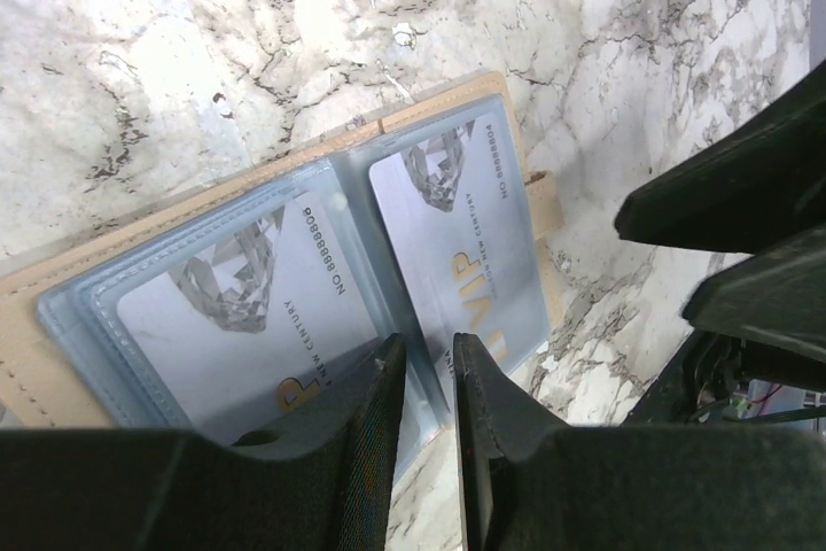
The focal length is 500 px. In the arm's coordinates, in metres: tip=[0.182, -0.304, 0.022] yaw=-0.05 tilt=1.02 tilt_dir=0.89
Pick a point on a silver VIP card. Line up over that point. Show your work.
Silver VIP card: pixel (446, 184)
Where the gripper would land: (421, 341)
Gap right in the image ≈ 0.009 m
Gap up in the image ≈ 0.046 m
Image right, in the arm's axes = (cos(yaw), sin(yaw)) = (cos(-0.05), sin(-0.05)) = (0.999, -0.050)
Image up, in the arm's axes = (-sin(yaw), cos(yaw)) = (0.050, 0.999)
Move = gap right * image right + gap up * image up = 0.009 * (0.999, -0.050) + 0.046 * (0.050, 0.999) = (0.011, 0.046) m
Target = tip + move = (0.182, -0.304) + (0.011, 0.046) = (0.193, -0.258) m
Distance to move = sqrt(0.011^2 + 0.046^2) = 0.047 m
Already lined up (within 0.02 m)? 0.047 >= 0.02, so no
